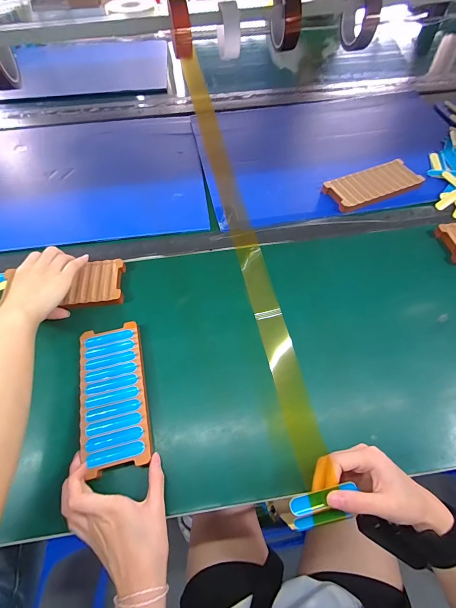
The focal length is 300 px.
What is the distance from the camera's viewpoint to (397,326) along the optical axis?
47.5cm

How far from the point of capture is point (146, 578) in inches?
10.05

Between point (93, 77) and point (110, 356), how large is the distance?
1.211 m

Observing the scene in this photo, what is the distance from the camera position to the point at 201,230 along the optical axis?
20.55 inches

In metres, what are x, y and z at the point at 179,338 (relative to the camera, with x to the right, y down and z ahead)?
(-0.067, 0.048, 0.413)

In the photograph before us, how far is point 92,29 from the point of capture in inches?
41.35

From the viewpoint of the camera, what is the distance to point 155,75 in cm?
113.1

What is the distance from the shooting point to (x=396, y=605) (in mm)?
439

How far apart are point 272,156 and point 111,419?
33.70 inches

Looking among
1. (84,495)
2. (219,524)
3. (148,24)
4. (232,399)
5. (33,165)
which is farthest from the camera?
(148,24)

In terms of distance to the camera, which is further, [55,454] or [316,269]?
[316,269]

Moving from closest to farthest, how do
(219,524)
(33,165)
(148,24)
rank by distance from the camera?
(219,524), (33,165), (148,24)

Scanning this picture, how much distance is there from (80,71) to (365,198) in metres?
1.157

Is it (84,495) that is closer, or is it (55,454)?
(84,495)

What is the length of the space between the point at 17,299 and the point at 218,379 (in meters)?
0.255

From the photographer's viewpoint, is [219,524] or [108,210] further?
[108,210]

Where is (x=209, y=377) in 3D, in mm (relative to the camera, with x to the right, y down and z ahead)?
(-23, 95, 380)

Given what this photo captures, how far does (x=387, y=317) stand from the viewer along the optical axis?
479mm

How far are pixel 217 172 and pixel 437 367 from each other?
1.512ft

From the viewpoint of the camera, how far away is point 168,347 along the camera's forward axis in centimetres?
40.7

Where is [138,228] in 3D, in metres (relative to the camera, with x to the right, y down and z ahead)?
(-0.159, -0.135, 0.532)

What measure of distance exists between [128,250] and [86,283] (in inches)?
3.47

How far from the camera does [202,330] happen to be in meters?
0.415
